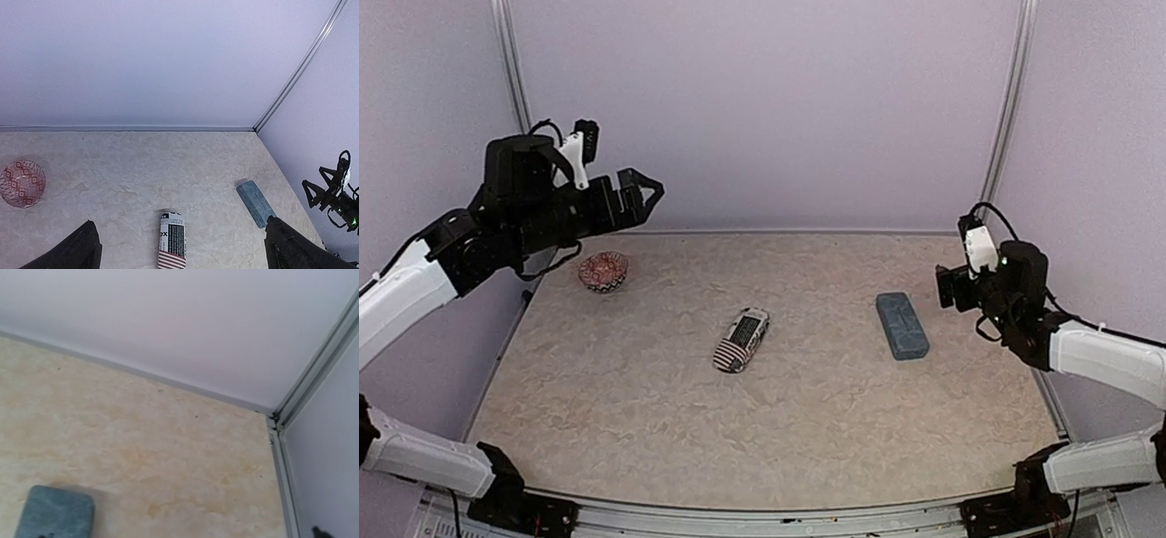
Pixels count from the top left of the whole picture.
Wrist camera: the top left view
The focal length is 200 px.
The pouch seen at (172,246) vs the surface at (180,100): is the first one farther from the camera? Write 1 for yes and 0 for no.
0
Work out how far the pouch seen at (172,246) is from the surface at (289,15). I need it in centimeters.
about 76.9 centimeters
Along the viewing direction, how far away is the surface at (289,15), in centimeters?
about 51.9 centimeters
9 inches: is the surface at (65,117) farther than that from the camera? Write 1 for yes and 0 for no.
1
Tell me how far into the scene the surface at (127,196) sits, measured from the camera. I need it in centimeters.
about 47.0 centimeters
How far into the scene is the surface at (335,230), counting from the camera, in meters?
about 0.578 meters
